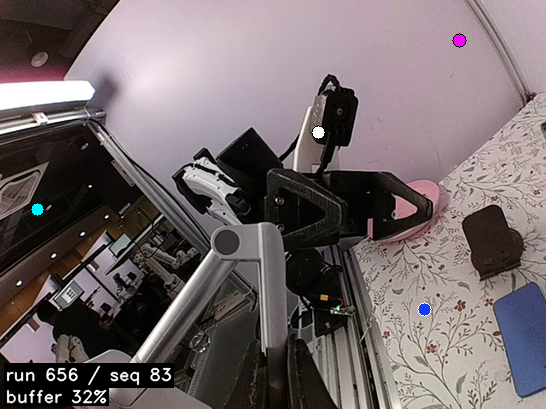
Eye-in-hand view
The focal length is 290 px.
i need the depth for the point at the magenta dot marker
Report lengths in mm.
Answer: about 578 mm
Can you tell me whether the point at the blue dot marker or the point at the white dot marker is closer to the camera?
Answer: the point at the white dot marker
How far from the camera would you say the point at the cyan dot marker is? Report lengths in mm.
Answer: about 3298 mm
